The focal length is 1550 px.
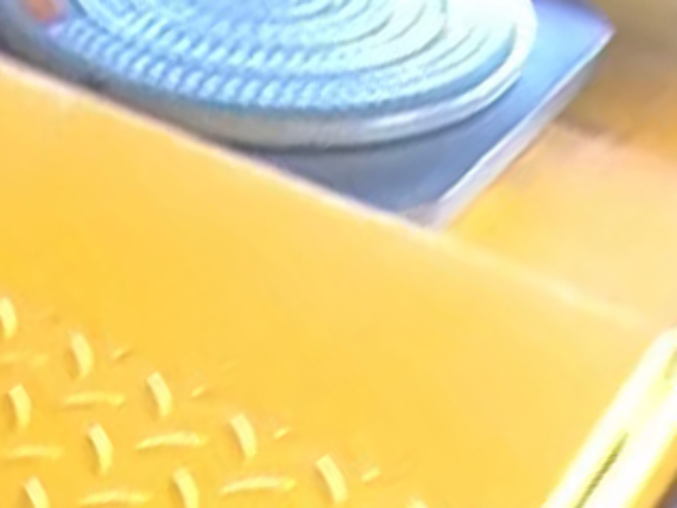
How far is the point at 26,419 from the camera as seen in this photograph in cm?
62.9

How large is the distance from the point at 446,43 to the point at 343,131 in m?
0.12

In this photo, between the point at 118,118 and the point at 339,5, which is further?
the point at 339,5

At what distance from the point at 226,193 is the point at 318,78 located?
0.13 meters

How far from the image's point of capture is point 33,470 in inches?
23.87

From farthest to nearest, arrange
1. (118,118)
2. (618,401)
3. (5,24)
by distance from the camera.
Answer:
(5,24)
(118,118)
(618,401)

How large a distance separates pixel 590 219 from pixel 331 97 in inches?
6.81

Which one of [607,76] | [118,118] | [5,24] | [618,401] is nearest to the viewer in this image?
[618,401]

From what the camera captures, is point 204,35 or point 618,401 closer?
point 618,401

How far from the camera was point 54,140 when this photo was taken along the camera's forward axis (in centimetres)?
83.5

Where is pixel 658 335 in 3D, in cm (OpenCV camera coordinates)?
(14.9, 3.8, 74.5)

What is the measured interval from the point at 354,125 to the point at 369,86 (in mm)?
34

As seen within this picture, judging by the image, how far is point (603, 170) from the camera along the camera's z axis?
97.9 cm

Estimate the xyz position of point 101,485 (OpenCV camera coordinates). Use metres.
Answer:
(-0.093, 0.091, 0.603)

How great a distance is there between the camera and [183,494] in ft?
1.99

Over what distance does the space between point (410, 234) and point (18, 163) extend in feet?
0.71

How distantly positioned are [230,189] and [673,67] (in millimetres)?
430

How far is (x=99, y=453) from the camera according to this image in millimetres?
618

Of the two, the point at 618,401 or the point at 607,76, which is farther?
the point at 607,76

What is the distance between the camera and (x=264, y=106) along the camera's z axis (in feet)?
2.91

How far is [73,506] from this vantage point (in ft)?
1.93

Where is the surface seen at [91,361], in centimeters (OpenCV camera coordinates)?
(-10.7, 4.6, 66.2)

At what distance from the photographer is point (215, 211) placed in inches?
31.59
